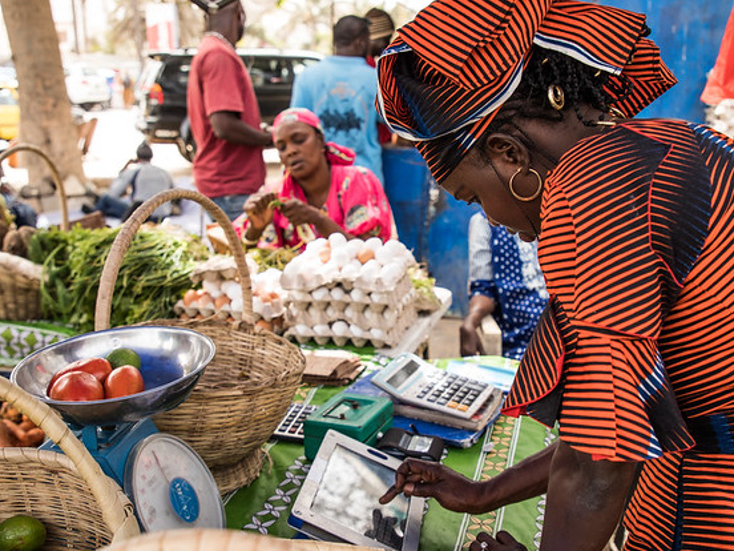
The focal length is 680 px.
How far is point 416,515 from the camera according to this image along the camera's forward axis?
1.47 metres

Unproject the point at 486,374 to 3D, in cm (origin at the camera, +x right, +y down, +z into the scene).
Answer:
(41, 34, 233)

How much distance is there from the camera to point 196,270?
2.84m

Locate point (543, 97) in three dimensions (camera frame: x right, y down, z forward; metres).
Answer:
(0.29, -0.29, 1.10)

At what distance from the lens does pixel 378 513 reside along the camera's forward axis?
1.42 meters

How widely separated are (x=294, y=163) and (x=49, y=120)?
15.1ft

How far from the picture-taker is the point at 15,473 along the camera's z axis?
1.29 metres

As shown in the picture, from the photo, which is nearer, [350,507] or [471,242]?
[350,507]

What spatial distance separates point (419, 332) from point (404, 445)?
125 cm

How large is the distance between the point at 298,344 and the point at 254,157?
7.37 ft

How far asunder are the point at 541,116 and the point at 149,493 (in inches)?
38.4

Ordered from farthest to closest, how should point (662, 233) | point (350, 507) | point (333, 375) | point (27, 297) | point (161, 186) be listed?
point (161, 186)
point (27, 297)
point (333, 375)
point (350, 507)
point (662, 233)

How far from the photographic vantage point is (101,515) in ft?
3.84

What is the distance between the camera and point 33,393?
137cm

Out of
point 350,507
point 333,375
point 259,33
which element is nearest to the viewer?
point 350,507

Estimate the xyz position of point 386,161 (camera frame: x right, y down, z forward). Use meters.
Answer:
(0.17, -0.99, 5.97)

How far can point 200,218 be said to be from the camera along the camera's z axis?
7.56m

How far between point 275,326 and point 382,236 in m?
1.14

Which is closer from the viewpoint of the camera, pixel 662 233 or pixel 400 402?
pixel 662 233

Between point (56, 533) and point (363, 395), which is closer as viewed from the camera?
point (56, 533)

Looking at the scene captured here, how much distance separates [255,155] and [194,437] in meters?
3.41

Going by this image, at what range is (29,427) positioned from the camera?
2430 mm

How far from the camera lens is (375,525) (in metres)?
1.39
